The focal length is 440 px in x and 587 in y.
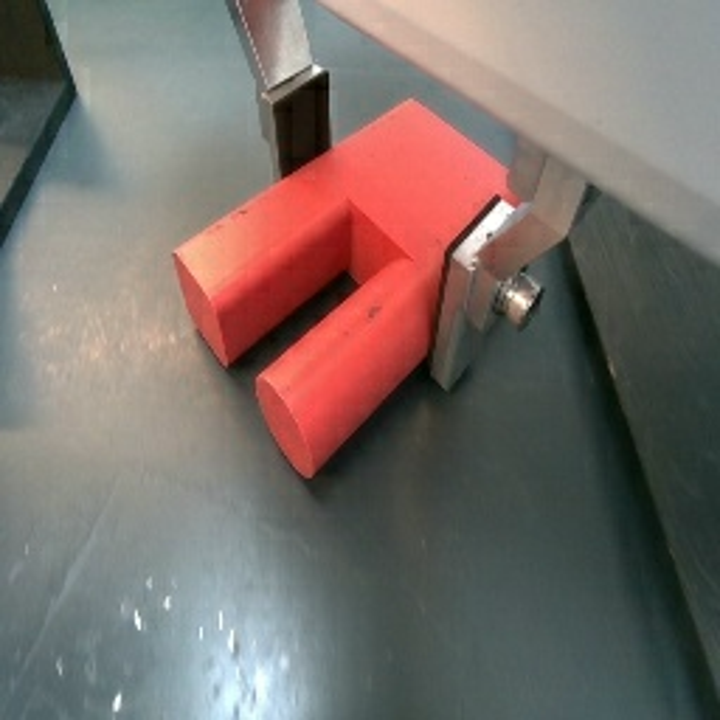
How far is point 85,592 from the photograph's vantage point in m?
0.106

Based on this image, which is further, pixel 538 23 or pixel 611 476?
pixel 611 476

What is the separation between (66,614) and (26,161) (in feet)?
0.440

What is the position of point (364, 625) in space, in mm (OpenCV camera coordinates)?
(3, 48, 105)

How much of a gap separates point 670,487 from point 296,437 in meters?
0.098

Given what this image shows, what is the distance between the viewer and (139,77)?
0.209 metres

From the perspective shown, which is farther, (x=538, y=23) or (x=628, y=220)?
(x=628, y=220)

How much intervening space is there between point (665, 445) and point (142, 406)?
146mm

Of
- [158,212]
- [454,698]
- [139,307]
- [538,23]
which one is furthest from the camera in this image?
[158,212]

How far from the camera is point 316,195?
5.92 inches

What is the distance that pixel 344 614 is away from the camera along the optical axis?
106mm

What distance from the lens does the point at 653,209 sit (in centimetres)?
6.0

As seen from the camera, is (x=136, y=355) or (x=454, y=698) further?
(x=136, y=355)

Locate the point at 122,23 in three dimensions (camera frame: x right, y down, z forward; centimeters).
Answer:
(-12.2, -13.4, 23.1)

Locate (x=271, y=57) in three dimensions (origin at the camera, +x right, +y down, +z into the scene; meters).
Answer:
(-0.026, -0.074, 0.143)

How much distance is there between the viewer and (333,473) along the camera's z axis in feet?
0.403

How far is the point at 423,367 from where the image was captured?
0.140 m

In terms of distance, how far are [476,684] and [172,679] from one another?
69mm

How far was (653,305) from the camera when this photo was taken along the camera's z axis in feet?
0.426

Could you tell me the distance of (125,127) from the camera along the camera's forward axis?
190 millimetres

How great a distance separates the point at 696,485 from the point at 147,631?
5.37 inches

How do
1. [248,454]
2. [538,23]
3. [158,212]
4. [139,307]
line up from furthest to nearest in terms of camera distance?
1. [158,212]
2. [139,307]
3. [248,454]
4. [538,23]

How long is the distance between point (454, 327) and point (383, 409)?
2.8 centimetres
